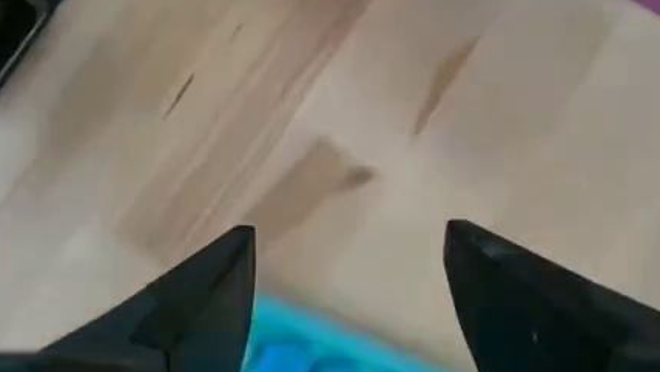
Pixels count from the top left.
When you look at this picture and think about how far things are from the camera, which would you say is nearer, the point at column 474, row 169 or the point at column 178, row 307?
point at column 178, row 307
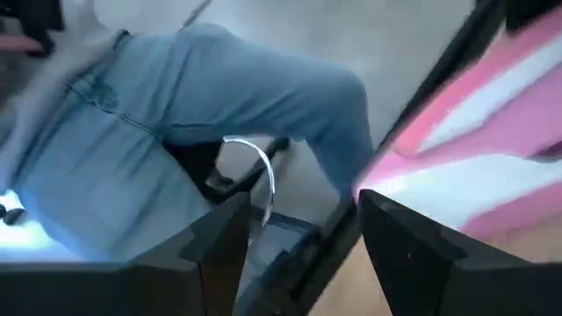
When you look at this picture and think about how far things are from the camera, which would you say is nearer, the point at column 393, row 213 or the point at column 533, row 232?
point at column 393, row 213
